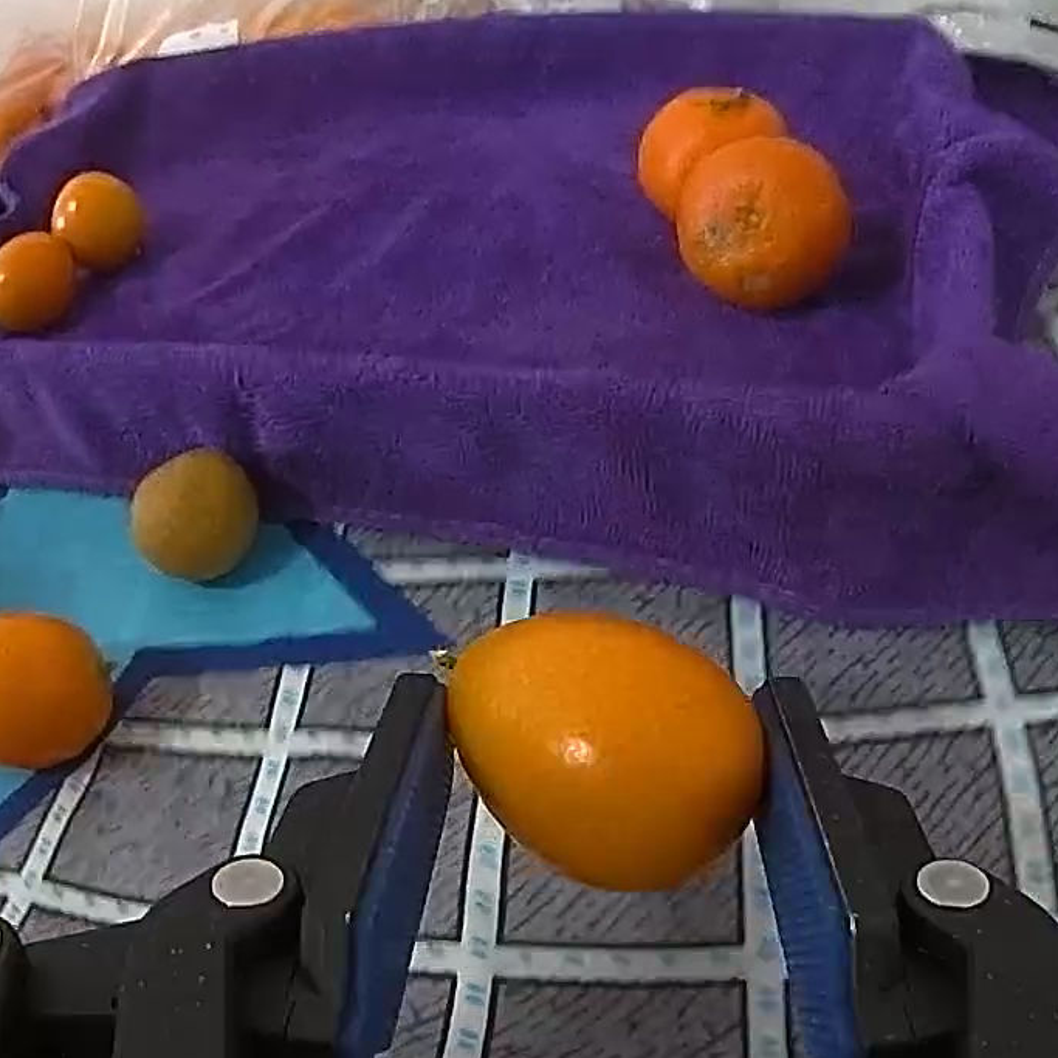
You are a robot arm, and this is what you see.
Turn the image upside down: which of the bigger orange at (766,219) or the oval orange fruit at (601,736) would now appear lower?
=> the bigger orange
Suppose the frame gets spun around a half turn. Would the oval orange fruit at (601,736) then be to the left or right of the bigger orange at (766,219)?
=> right
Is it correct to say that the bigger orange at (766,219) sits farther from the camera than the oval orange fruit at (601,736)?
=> yes
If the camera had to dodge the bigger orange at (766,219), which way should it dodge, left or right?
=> left
